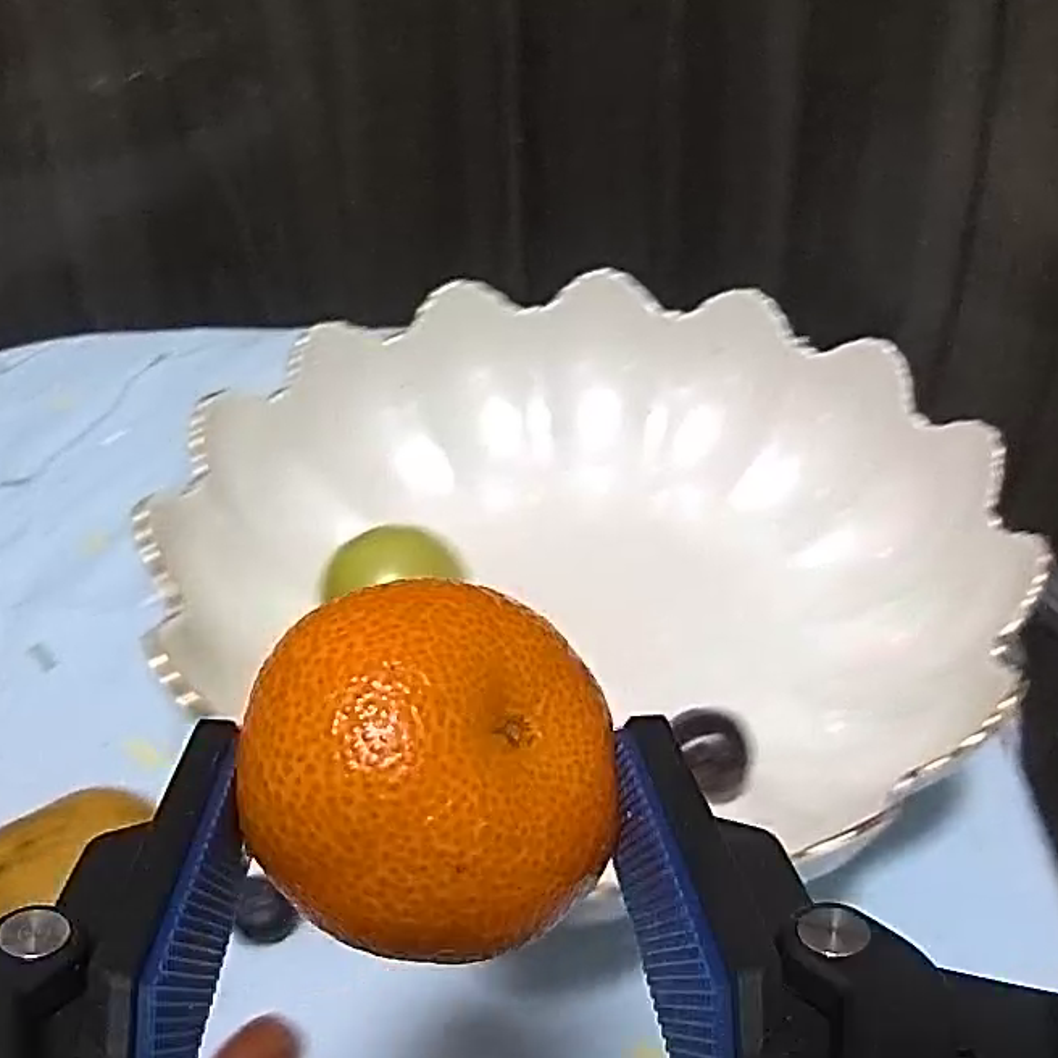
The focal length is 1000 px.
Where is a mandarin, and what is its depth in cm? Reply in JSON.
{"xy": [428, 766], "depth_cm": 9.8}
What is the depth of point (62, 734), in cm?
32.0
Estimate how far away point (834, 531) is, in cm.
34.6
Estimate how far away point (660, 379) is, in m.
0.402
